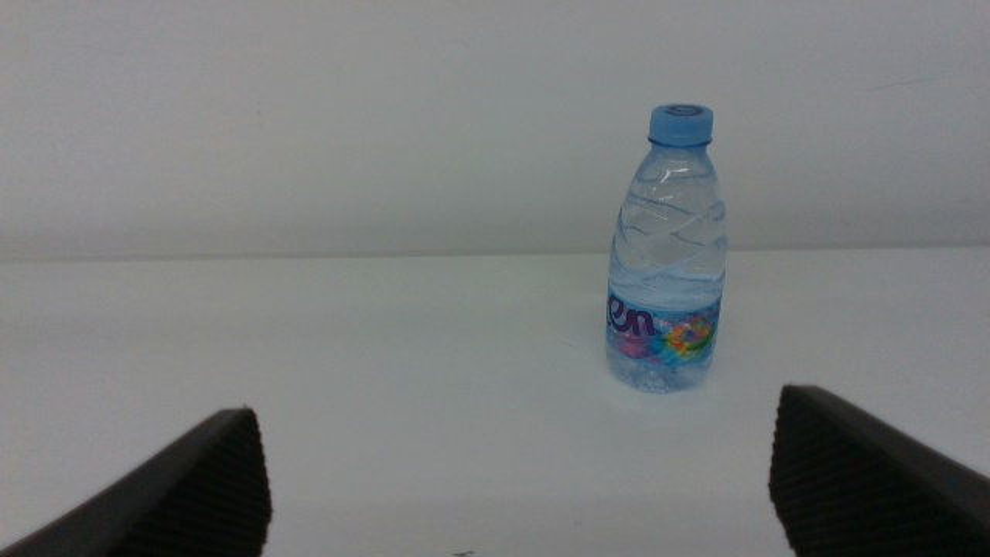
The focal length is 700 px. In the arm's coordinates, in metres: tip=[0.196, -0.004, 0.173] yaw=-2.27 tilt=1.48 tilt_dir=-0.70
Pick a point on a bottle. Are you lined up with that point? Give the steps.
Bottle: at (667, 254)
Going straight down, the gripper lands: below the picture
Error right in the picture ≈ 0.085 m
Error up in the picture ≈ 0.252 m
Picture right, in the arm's axes = (cos(yaw), sin(yaw)) = (cos(-2.27), sin(-2.27)) = (-0.644, -0.765)
Picture up, in the arm's axes = (-sin(yaw), cos(yaw)) = (0.765, -0.644)
Move = error right × picture right + error up × picture up = 0.085 × (-0.644, -0.765) + 0.252 × (0.765, -0.644) = (0.138, -0.227) m
Target = tip + move = (0.196, -0.004) + (0.138, -0.227) = (0.334, -0.231) m
Distance to move = √(0.138² + (-0.227)²) = 0.266 m
Lined up (within 0.02 m)? 0.266 ≥ 0.02, so no
